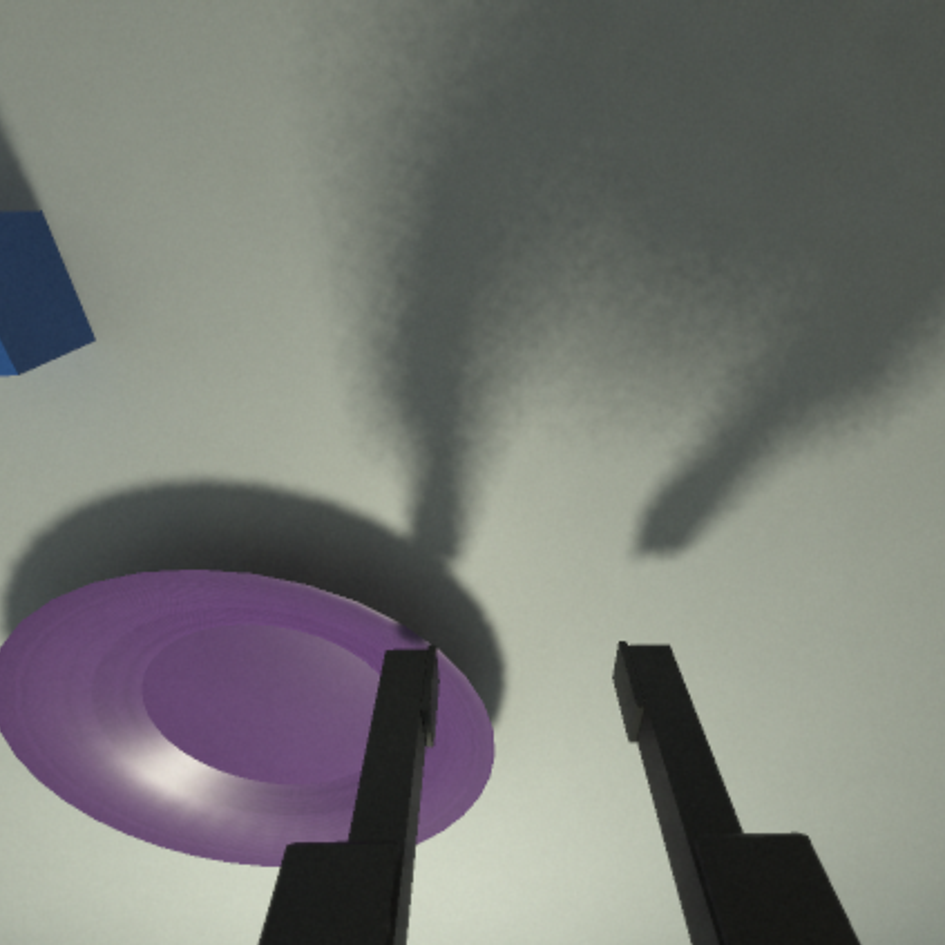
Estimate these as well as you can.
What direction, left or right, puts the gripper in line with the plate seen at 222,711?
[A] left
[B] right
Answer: [A]
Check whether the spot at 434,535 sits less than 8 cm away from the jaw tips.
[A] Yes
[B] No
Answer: [A]
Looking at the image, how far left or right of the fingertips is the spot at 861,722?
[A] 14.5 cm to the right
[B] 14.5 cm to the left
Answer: [A]
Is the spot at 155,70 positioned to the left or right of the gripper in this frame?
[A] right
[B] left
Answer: [B]
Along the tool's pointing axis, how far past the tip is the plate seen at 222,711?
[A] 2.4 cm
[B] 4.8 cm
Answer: [A]
